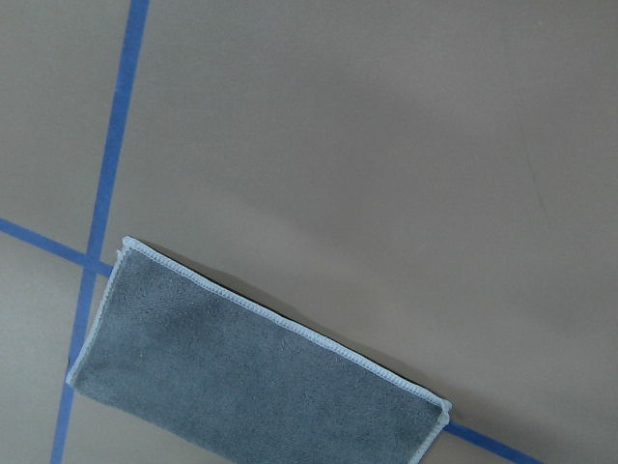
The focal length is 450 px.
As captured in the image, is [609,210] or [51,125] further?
[51,125]

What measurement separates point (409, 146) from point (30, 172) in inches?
9.44

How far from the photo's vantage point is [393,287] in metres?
0.27

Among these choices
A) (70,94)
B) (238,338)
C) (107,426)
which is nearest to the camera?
(70,94)

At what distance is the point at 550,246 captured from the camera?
242 mm

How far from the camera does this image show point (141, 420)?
13.65 inches

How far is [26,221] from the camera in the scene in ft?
0.99

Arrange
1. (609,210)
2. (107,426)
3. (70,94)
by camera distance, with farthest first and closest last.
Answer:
(107,426)
(70,94)
(609,210)

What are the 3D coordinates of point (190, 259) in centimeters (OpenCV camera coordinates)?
(-7.7, 1.9, 28.8)

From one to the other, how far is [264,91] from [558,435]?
0.28 m

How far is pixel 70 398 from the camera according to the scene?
1.154 feet

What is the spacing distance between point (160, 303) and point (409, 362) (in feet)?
0.55

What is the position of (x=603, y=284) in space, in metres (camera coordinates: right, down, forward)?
(0.162, 0.030, 0.243)

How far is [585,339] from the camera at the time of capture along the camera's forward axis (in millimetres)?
256

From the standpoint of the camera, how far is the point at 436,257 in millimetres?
256

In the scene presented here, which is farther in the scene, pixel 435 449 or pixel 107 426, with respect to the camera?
pixel 107 426

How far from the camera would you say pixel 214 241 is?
280 mm

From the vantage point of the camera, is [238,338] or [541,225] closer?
[541,225]

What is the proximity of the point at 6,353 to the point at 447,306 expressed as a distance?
13.14 inches

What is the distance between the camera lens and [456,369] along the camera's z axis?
0.913ft

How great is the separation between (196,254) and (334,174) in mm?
105

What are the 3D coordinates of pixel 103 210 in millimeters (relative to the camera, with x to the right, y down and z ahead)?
(-132, -13, 287)

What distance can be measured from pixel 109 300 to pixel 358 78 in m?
0.22
